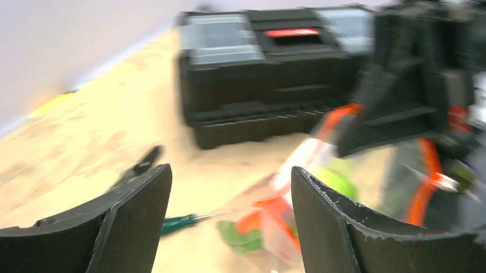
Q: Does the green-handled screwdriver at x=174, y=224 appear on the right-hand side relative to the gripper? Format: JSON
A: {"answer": false}
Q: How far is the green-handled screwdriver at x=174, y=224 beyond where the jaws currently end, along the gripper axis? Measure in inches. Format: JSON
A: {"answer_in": 3.4}
